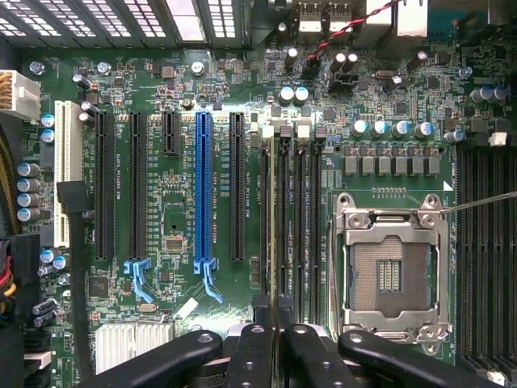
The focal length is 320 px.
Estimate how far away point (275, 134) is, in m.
0.197
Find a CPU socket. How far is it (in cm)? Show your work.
Location: (390, 252)
Edge pixels: (337, 275), (448, 272)
Span in the image = sqrt((448 - 337)^2 + (275 - 272)^2) = 111 px
True span: about 7.1 cm
Distance from the camera = focal length * true span / span in the image = 320 * 7.1 / 111 = 20.5 cm
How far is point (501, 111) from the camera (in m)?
0.203
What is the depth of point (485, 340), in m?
0.199
